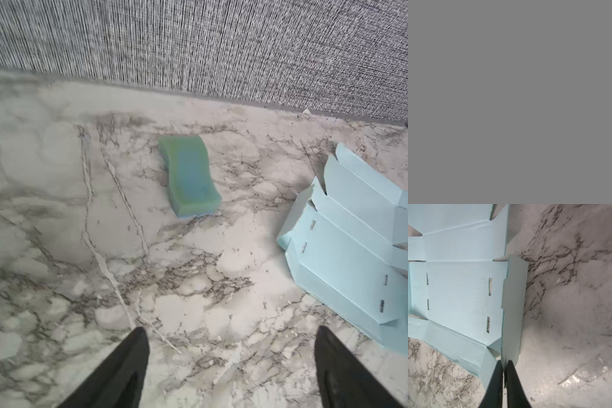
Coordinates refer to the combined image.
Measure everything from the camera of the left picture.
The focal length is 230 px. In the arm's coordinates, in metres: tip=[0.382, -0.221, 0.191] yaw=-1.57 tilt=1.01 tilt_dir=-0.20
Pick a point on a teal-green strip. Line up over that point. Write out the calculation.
Teal-green strip: at (192, 177)
Spot straight below the gripper: (175, 345)
Gap right in the image ≈ -0.001 m
Gap up in the image ≈ 0.183 m
Image right, in the arm's axes = (cos(yaw), sin(yaw)) = (cos(-1.57), sin(-1.57)) = (0.001, -1.000)
Image up, in the arm's axes = (-sin(yaw), cos(yaw)) = (1.000, 0.001)
Move = gap right * image right + gap up * image up = -0.001 * (0.001, -1.000) + 0.183 * (1.000, 0.001) = (0.183, 0.001) m
New position = tip + move = (0.382, -0.221) + (0.183, 0.001) = (0.565, -0.220) m
Length of the move = sqrt(0.183^2 + 0.001^2) = 0.183 m
Already lined up (within 0.02 m)? 0.183 >= 0.02, so no
